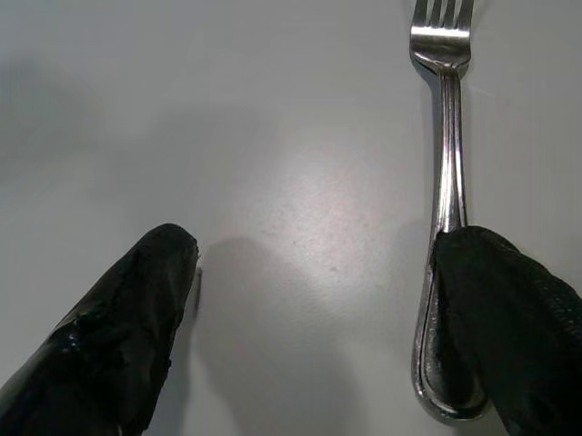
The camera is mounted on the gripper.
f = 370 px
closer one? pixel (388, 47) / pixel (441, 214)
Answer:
pixel (441, 214)
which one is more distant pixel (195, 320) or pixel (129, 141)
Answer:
pixel (129, 141)
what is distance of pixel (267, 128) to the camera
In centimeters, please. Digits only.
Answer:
12.5
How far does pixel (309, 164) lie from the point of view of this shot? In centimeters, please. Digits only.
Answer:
11.9
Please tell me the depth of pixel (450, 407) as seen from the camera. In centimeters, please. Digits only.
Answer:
8.6
